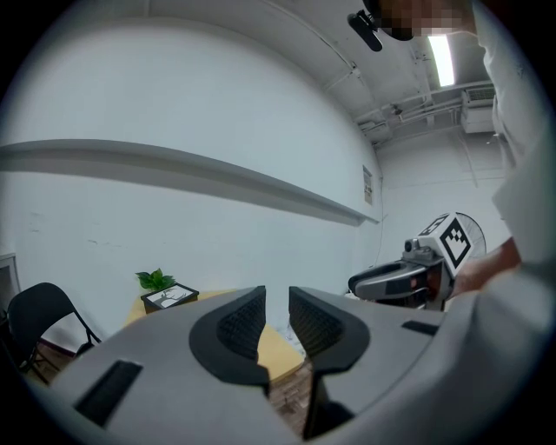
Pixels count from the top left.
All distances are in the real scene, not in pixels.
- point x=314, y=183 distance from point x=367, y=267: 6.9 ft
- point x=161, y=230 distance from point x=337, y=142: 5.9 ft
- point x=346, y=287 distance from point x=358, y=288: 6.5 ft
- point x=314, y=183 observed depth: 3.4 ft
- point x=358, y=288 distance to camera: 0.5 ft
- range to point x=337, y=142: 4.3 ft
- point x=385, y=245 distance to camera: 6.7 ft
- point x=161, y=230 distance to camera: 1.9 ft
